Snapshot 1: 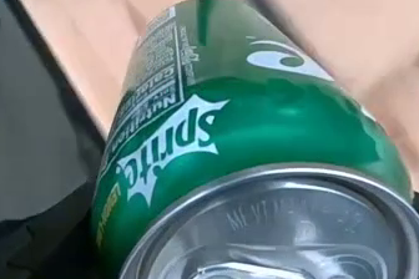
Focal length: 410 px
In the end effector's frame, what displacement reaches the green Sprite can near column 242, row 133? Left by 0.6 cm / up by 3.1 cm / back by 3.6 cm
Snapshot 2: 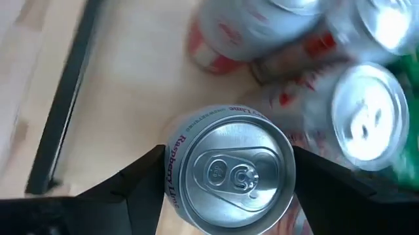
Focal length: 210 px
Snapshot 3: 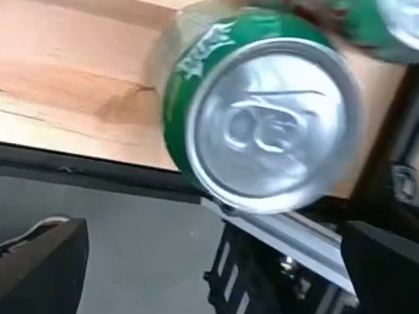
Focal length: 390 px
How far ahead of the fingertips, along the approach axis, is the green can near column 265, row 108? 2.7 cm
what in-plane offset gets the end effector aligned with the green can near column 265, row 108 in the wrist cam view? Right by 1.4 cm / up by 3.0 cm
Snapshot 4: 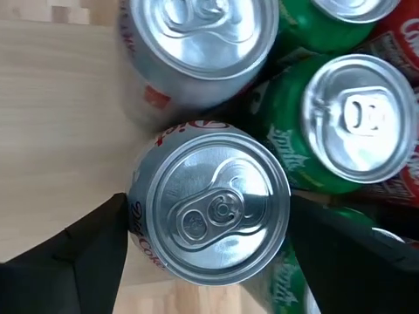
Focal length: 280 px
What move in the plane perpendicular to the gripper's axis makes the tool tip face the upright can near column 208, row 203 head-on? Left by 0.4 cm / up by 0.8 cm
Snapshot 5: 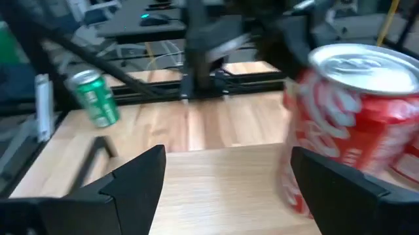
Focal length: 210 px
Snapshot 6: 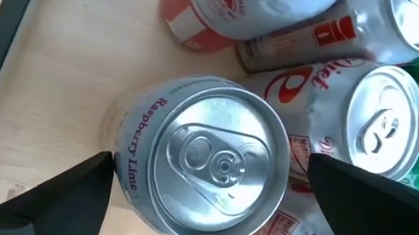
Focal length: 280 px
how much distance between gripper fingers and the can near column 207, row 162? 1.5 cm
